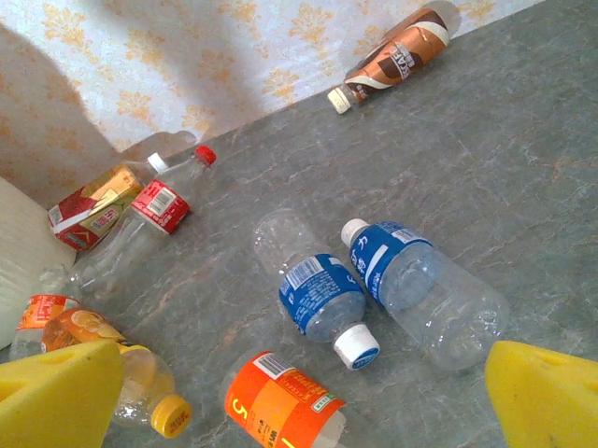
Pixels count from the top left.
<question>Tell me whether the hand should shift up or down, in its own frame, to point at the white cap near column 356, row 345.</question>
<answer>down</answer>
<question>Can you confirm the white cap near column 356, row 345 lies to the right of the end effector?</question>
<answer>yep</answer>
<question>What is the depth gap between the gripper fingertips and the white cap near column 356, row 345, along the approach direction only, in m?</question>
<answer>about 0.137 m</answer>
